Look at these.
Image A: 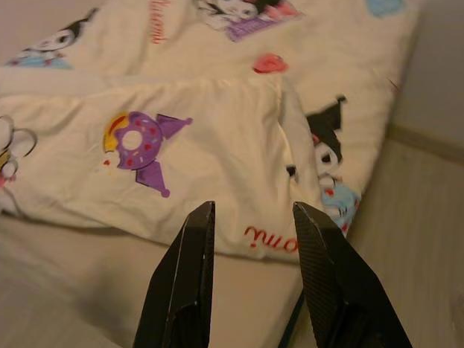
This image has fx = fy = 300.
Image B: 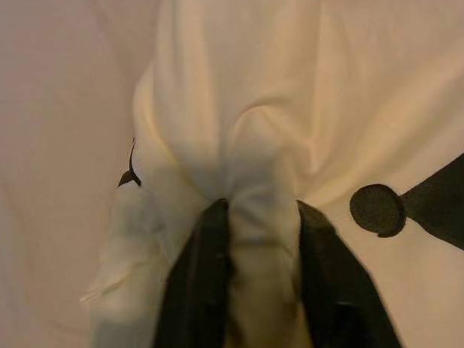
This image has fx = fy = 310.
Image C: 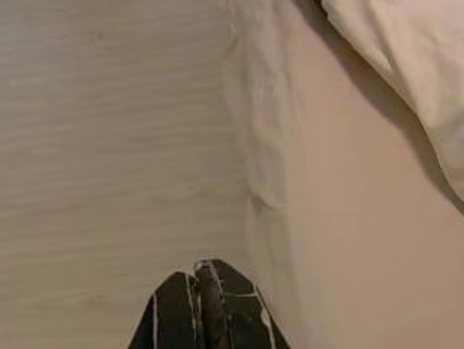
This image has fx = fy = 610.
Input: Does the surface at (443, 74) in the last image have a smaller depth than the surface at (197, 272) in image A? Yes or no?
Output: No
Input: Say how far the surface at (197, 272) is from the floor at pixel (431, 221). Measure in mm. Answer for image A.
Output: Approx. 1016 mm
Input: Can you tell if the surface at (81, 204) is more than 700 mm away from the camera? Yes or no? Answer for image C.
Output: Yes
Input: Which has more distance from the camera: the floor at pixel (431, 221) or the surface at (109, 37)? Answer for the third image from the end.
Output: The floor at pixel (431, 221)
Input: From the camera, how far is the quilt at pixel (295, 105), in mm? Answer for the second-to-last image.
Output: Approx. 101 mm
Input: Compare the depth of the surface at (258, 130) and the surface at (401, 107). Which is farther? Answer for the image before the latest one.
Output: The surface at (401, 107)
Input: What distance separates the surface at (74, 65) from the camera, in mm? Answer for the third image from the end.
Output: Approx. 581 mm
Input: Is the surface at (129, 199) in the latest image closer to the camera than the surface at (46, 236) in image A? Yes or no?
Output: No
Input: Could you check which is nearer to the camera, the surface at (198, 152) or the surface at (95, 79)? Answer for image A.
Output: The surface at (198, 152)
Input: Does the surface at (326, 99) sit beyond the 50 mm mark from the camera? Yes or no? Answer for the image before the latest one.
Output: Yes
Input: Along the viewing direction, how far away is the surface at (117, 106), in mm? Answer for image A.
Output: Approx. 450 mm
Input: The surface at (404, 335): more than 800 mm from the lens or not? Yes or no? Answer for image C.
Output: No
